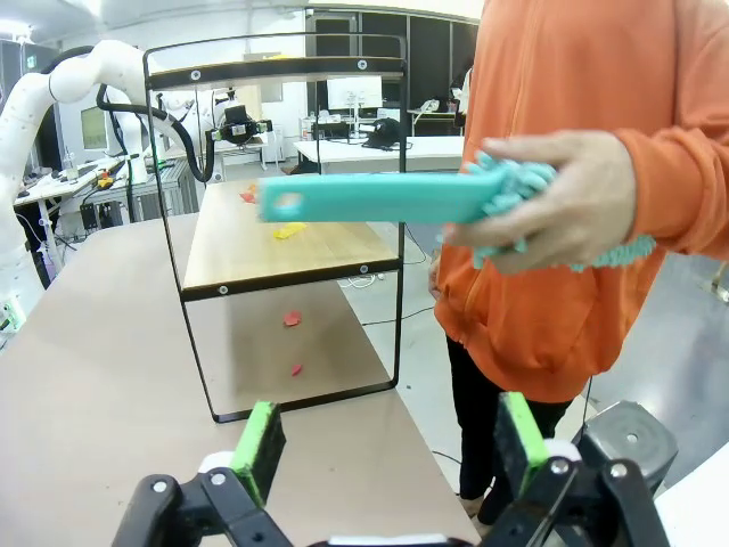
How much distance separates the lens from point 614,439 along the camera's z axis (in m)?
0.86

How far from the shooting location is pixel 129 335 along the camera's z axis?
54.4 centimetres

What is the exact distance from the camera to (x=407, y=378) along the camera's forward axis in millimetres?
1725

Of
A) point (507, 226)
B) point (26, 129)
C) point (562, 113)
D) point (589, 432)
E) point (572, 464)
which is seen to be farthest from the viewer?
point (589, 432)

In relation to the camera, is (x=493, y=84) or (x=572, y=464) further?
(x=493, y=84)

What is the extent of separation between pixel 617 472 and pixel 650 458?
104.9cm

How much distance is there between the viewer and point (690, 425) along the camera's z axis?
1.25m

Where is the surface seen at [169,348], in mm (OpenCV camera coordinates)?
(-269, 90, 522)

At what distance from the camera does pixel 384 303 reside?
2.32 meters

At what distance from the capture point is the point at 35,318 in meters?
0.58

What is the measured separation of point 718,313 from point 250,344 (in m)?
2.85

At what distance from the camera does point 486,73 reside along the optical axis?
502mm

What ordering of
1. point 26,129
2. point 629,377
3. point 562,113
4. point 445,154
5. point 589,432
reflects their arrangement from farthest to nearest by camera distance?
point 445,154 → point 629,377 → point 589,432 → point 26,129 → point 562,113

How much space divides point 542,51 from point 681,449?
1.60 meters

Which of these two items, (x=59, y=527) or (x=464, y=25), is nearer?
(x=59, y=527)

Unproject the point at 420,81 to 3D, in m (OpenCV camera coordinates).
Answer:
(0.949, -3.296, 6.113)

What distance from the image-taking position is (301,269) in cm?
36.1

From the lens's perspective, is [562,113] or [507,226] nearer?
[507,226]

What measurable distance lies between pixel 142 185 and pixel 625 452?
2.51m

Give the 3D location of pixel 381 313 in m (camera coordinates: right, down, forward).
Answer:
(0.098, 0.167, 2.218)

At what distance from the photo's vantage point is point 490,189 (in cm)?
22.9

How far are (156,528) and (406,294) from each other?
92.55 inches

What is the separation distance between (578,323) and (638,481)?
1.585ft
